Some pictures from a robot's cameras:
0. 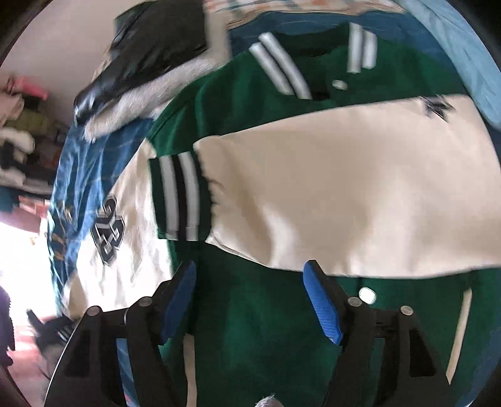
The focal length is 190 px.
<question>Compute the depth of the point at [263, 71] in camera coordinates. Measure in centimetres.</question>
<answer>approx. 19.0 centimetres</answer>
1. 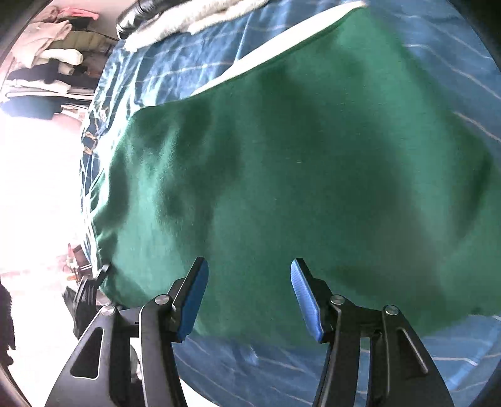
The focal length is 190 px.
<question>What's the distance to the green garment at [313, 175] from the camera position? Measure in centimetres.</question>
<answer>approx. 14.6 centimetres</answer>
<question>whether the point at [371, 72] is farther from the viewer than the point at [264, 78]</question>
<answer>no</answer>
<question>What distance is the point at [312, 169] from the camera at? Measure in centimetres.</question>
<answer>approx. 14.6 centimetres</answer>
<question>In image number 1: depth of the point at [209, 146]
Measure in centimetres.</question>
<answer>approx. 18.1 centimetres</answer>
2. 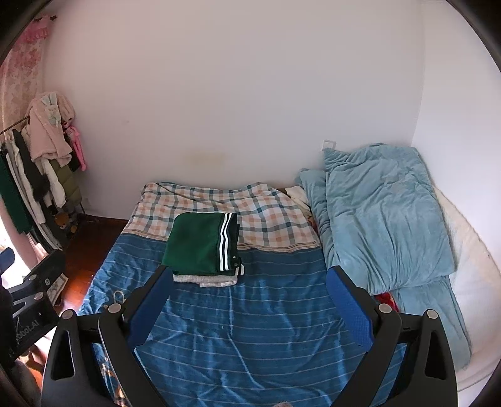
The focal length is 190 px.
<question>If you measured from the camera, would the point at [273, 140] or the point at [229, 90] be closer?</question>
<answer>the point at [229, 90]</answer>
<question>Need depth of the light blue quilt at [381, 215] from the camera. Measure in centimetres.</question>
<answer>approx. 102.8 centimetres</answer>
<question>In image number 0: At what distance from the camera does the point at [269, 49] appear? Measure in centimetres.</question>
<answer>approx. 17.8 centimetres</answer>
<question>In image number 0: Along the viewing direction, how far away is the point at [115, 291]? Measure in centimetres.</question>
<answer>approx. 19.5 centimetres</answer>
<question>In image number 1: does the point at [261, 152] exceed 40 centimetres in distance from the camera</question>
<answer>no</answer>
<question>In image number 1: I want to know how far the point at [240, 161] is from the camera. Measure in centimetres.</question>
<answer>approx. 17.3 centimetres</answer>
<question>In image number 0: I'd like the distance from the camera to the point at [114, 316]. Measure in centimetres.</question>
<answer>approx. 6.2 centimetres</answer>
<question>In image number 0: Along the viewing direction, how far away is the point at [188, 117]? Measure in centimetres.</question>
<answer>approx. 19.7 centimetres</answer>
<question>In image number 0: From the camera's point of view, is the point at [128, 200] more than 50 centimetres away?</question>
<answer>no</answer>
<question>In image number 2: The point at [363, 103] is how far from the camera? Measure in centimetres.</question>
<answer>approx. 112.1 centimetres</answer>
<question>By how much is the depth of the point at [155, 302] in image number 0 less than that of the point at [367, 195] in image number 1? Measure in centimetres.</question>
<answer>5.8 centimetres</answer>
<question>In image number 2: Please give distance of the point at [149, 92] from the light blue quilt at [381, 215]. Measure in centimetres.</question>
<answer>approx. 184.9 centimetres</answer>
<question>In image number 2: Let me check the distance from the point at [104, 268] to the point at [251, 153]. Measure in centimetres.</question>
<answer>approx. 135.2 centimetres</answer>
